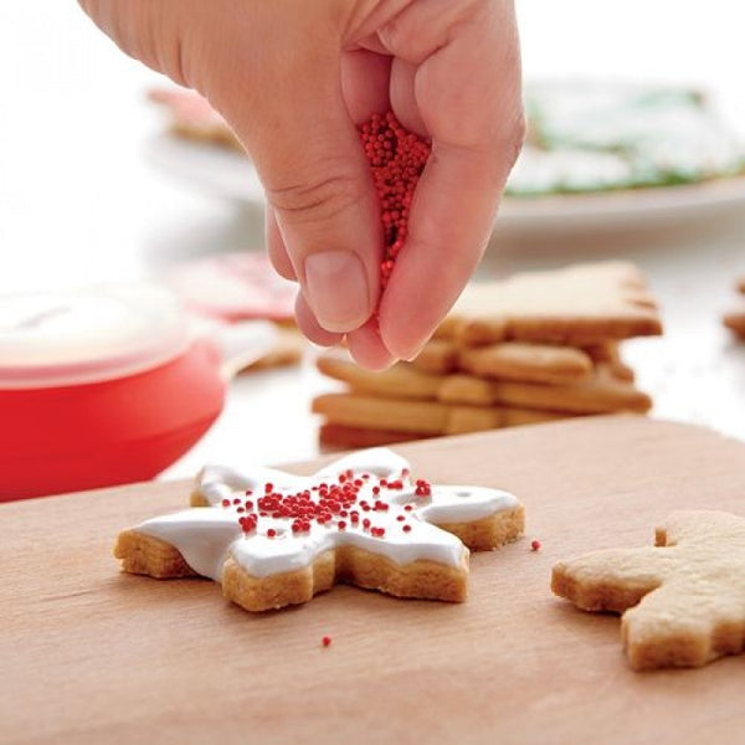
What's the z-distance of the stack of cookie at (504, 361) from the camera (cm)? 57
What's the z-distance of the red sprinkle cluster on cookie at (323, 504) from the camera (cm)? 47
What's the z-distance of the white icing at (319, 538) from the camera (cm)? 46
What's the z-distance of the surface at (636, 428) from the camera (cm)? 54
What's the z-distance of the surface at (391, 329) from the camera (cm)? 46
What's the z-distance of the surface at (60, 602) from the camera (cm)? 45
